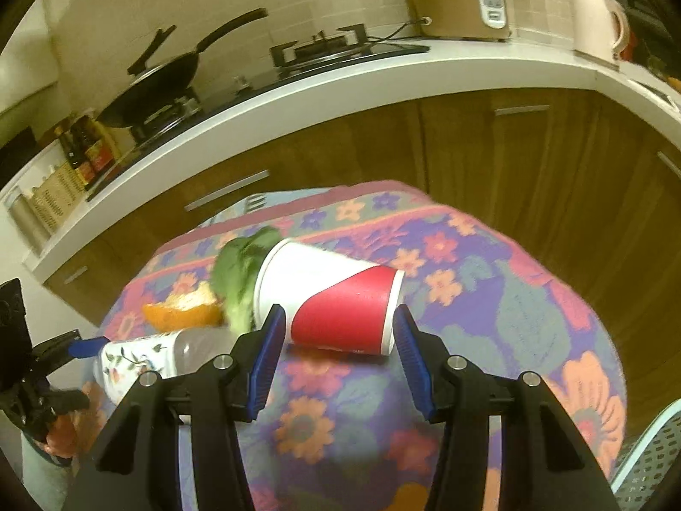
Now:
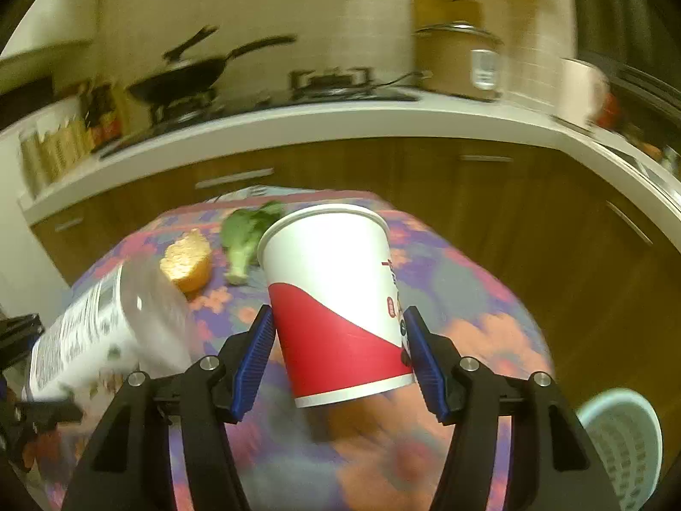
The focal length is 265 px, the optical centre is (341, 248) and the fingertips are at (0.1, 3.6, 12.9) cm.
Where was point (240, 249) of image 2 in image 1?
[237, 304]
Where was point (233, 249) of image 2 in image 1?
[229, 303]
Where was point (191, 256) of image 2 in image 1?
[189, 308]
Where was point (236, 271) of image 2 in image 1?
[237, 330]
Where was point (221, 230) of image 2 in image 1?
[216, 269]
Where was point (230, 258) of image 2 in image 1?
[227, 316]
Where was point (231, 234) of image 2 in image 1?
[226, 279]
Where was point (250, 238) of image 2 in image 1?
[246, 287]
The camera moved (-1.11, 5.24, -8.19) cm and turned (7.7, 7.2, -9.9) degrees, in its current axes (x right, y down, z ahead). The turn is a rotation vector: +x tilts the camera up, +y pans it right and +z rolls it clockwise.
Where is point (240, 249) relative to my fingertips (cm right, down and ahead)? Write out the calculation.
Match in image 1: (237, 304)
Lens distortion: small
With the camera's turn undone = (237, 304) rotated by (-7.7, -7.2, 9.9) degrees = (179, 323)
Shift in y = 323 − 249 = 74 px
Pixels from centre = 323 − 248 = 75 px
Depth = (focal length × move down − pixels from centre × move ahead) ÷ shift = (265 × 5.24 − 75 × (-8.19)) ÷ 74 = (1388.6 − (-614.25)) ÷ 74 = 2002.85 ÷ 74 = 27.1 cm
Right of the camera ≈ -10.8 cm
Down from the camera ≈ 0.1 cm
Offset = (right, down, depth) − fingertips = (-10.8, 0.1, 27.1) − (0.1, 3.6, 12.9) = (-10.9, -3.5, 14.2) cm
Is that point where the fingertips would close? no
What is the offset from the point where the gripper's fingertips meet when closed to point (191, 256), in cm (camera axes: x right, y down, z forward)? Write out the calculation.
Match in image 1: (189, 308)
Lens distortion: too large to triangulate
Depth by eye ≈ 24.4 cm
Right of the camera ≈ -15.6 cm
Down from the camera ≈ 0.8 cm
Offset = (right, down, depth) − fingertips = (-15.6, 0.8, 24.4) − (0.1, 3.6, 12.9) = (-15.7, -2.8, 11.5) cm
Is that point where the fingertips would close? no
